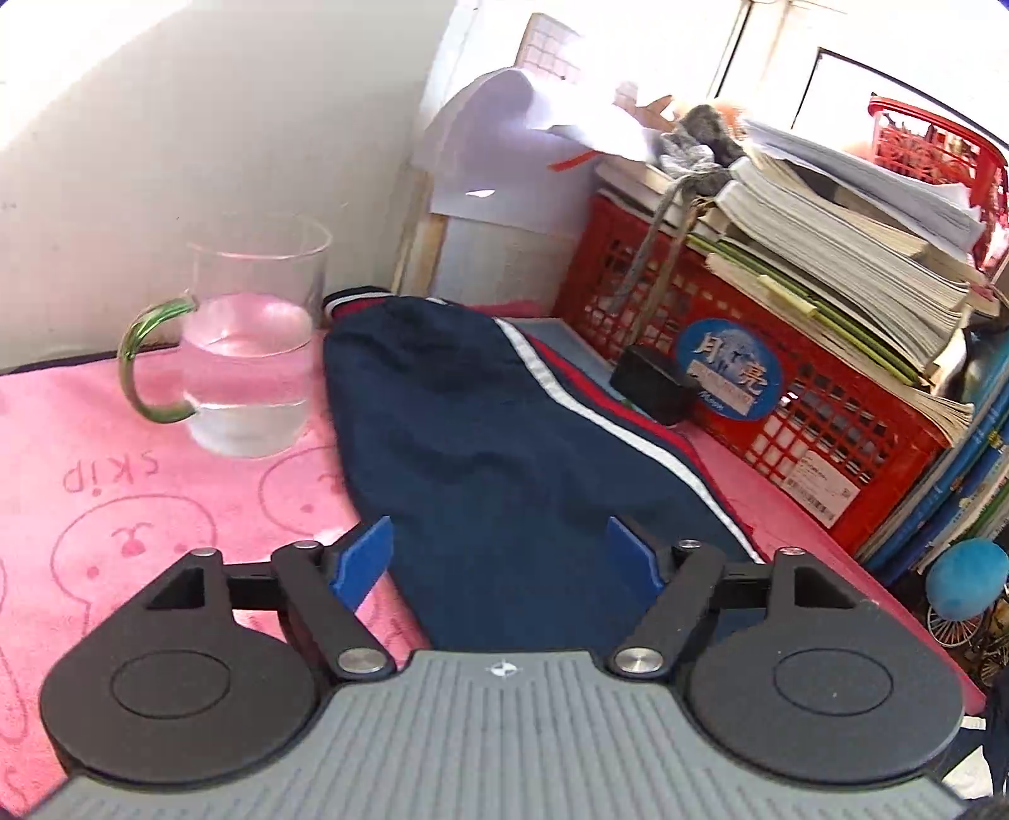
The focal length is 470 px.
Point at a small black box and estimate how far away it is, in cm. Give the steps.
Location: (646, 377)
Opposite edges: (620, 357), (690, 409)
Size in the image = √((690 − 620)² + (409 − 357)²) = 87 px
Real size ≈ 7.2 cm
Distance = focal length × real size ÷ size in the image = 470 × 7.2 ÷ 87 = 38.9 cm
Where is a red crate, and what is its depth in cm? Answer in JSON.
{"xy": [832, 417], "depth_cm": 29.8}
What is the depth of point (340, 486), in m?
0.207
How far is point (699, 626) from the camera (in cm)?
6.8
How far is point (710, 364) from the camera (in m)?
0.372
